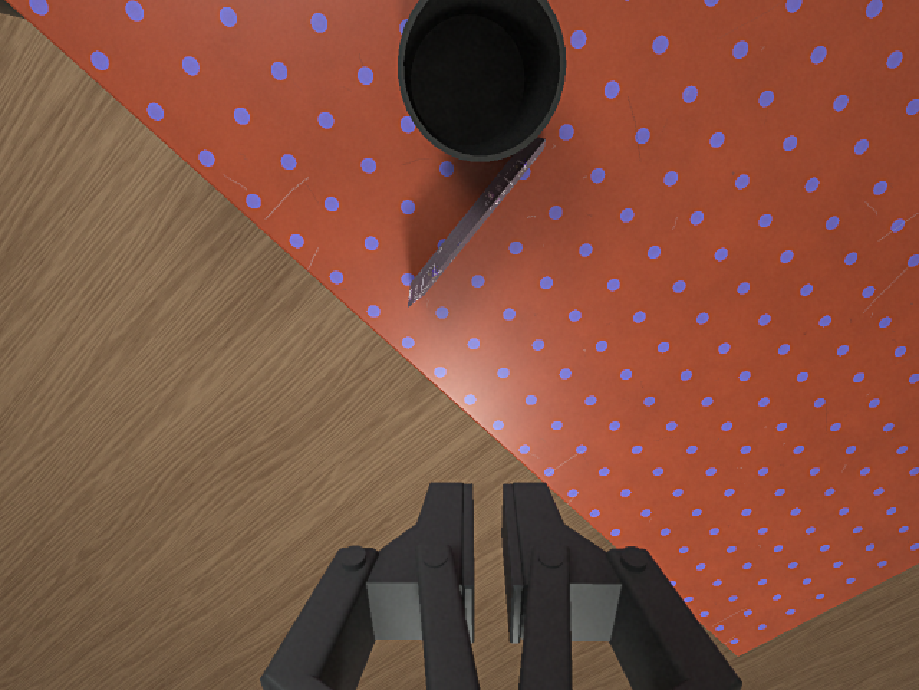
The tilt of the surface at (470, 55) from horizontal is 0°.
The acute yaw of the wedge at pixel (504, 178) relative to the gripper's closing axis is 50°.
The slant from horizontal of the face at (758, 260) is 0°.
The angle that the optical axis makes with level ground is 64°.
